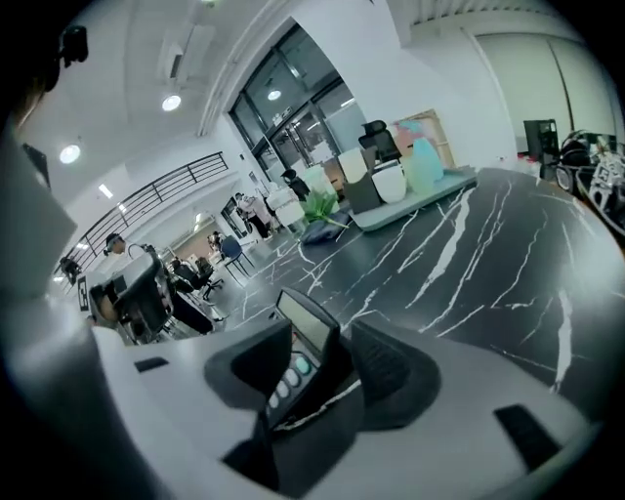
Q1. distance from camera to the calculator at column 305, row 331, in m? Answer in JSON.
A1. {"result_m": 0.13}

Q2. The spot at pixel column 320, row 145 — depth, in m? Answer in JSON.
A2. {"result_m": 3.05}

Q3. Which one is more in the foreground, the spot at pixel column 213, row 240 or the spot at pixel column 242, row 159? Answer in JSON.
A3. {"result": "spot at pixel column 242, row 159"}

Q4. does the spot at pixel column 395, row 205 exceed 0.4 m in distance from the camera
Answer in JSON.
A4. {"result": false}

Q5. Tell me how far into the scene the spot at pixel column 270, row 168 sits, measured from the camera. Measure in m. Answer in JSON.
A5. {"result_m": 4.11}

